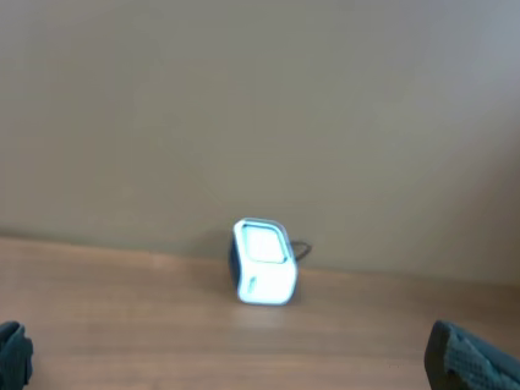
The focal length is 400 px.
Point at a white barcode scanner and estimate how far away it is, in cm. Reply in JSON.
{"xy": [264, 269], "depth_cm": 60.8}
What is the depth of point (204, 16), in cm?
56.9
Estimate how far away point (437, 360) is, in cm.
8.9
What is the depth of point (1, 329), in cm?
8.7
